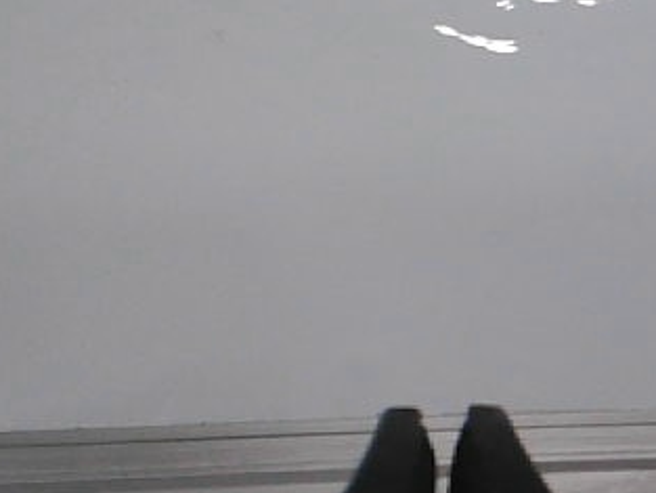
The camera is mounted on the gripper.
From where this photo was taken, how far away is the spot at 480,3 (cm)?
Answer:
20.8 centimetres
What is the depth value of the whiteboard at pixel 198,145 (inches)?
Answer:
8.0 inches
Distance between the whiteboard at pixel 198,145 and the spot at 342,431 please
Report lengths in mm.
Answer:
61 millimetres
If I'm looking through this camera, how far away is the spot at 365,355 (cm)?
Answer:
19.7 centimetres
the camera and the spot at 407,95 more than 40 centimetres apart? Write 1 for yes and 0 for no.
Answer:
0
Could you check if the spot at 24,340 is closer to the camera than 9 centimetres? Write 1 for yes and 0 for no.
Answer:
0
